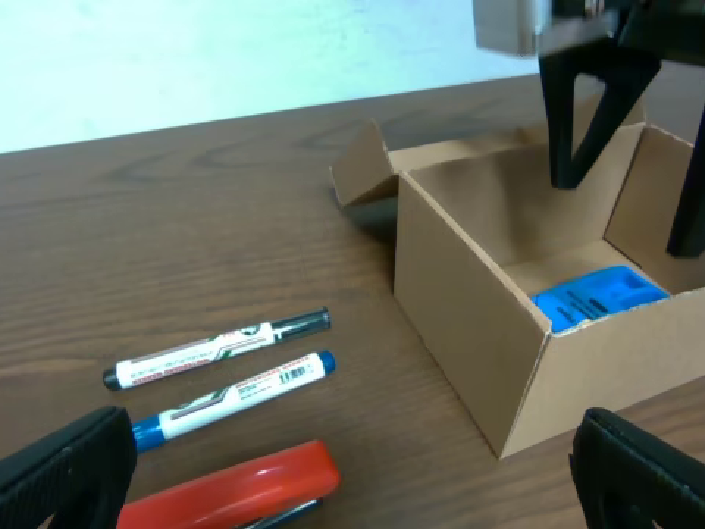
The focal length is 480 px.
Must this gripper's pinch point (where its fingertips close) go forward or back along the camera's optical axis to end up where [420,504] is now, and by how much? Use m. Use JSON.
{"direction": "forward", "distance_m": 0.135}

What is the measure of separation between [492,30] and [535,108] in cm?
46.7

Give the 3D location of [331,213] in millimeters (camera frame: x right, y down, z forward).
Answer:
(-19, -45, 423)

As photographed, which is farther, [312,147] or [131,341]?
[312,147]

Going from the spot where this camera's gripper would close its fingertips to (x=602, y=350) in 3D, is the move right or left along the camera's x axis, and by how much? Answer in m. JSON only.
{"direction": "right", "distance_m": 0.110}

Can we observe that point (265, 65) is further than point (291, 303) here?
Yes

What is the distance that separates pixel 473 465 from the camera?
0.246m

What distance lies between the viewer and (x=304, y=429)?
26.2 cm

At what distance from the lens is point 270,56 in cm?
55.5

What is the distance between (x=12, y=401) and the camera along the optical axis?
0.908 ft

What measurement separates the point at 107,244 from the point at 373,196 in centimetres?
22.6

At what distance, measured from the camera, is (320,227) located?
408mm

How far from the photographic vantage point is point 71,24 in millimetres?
471

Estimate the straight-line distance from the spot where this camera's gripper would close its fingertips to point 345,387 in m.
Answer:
0.192

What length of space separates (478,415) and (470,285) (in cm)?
7.6

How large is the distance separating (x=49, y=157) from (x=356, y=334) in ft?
1.364

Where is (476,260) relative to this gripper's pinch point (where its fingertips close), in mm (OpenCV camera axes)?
(59, -36, 126)

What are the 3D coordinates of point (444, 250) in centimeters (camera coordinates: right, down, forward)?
(4.8, -0.7, 25.1)

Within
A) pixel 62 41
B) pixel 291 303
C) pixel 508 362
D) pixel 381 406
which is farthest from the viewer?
pixel 62 41

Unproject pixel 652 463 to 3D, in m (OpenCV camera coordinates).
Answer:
(0.046, 0.030, 0.072)

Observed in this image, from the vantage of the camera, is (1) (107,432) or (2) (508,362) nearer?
(1) (107,432)

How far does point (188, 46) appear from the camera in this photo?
0.519 metres

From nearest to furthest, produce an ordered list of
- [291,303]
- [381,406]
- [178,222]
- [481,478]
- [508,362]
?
[508,362]
[481,478]
[381,406]
[291,303]
[178,222]

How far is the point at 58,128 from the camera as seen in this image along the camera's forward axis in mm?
525

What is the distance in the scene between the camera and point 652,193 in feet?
1.107

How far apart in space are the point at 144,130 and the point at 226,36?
14.5 cm

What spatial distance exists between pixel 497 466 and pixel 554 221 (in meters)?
0.190
